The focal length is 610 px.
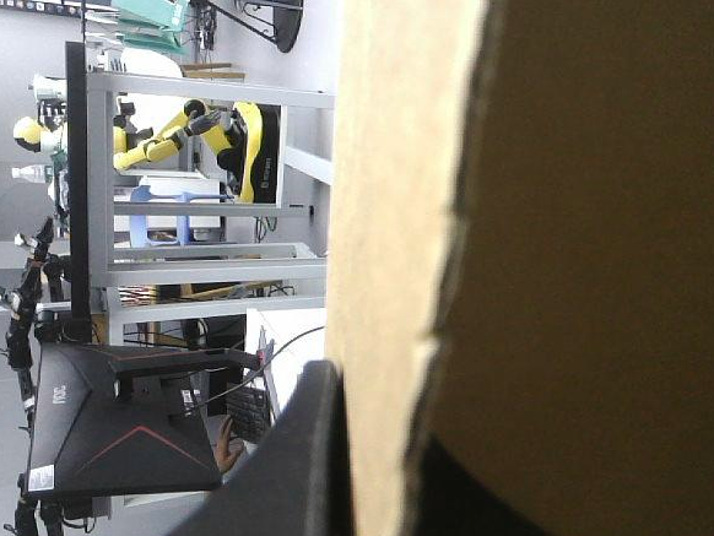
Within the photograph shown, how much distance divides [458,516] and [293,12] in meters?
3.432

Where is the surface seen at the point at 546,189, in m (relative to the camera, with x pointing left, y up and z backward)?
(-0.023, 0.010, -0.075)

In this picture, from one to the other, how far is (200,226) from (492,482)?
4.886 m

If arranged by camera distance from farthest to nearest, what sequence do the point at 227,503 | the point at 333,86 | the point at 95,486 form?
the point at 333,86, the point at 95,486, the point at 227,503

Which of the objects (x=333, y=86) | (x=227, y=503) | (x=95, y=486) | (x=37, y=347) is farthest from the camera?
(x=333, y=86)

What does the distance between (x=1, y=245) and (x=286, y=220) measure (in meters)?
3.016

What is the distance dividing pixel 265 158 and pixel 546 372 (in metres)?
3.381

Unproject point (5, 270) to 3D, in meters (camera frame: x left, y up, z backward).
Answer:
(2.939, -0.019, -5.057)

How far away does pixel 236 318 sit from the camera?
2256 millimetres

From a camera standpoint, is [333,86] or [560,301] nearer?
[560,301]

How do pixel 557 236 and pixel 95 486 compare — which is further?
pixel 95 486

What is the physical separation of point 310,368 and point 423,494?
0.139 feet

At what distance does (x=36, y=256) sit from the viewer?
2178 millimetres

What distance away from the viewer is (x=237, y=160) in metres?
3.465

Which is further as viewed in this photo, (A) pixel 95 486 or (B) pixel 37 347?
(B) pixel 37 347

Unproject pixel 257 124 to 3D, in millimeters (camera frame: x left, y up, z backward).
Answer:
(556, 801, -3336)

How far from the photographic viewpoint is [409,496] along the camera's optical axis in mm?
72

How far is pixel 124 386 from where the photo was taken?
1.499 meters

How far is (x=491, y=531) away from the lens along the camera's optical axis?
6.5 cm

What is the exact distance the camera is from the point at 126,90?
169.0 centimetres

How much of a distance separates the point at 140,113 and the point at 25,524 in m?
2.370

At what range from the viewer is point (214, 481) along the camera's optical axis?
1.344m

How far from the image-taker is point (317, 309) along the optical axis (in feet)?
6.223
